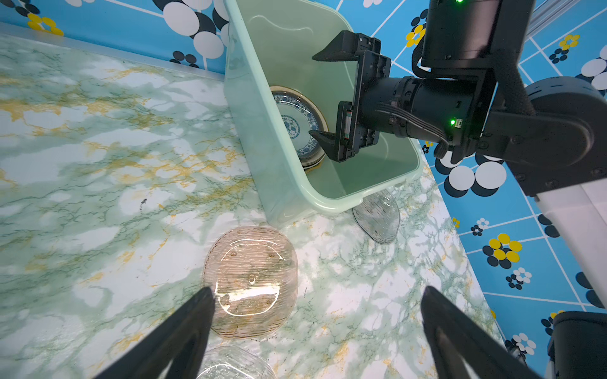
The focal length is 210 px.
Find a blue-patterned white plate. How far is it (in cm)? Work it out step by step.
Location: (302, 117)
Opposite edges: (291, 89), (320, 160)
Size in pixels = sqrt((320 - 291)**2 + (160 - 89)**2) = 77 px
Physical size ~ 16.6 cm
Distance from the camera = focal length * physical size / size in pixels = 210 * 16.6 / 77 = 45.3 cm
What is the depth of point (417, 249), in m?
0.551
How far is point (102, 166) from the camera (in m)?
0.303
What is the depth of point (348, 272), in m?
0.427
